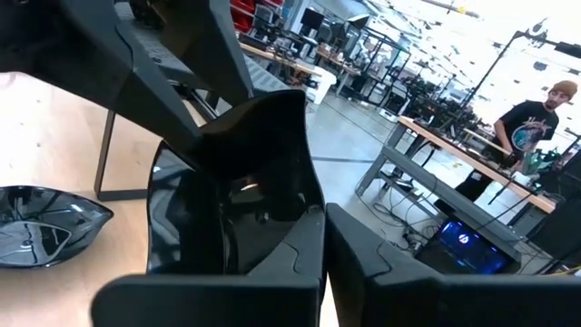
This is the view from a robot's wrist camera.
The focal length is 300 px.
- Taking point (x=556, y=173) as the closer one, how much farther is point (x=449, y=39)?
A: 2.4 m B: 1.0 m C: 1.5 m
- A
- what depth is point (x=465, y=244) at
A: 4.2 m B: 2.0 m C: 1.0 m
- B
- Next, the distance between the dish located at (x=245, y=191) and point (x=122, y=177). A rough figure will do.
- 0.3 m.
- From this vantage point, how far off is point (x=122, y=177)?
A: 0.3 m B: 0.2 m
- A
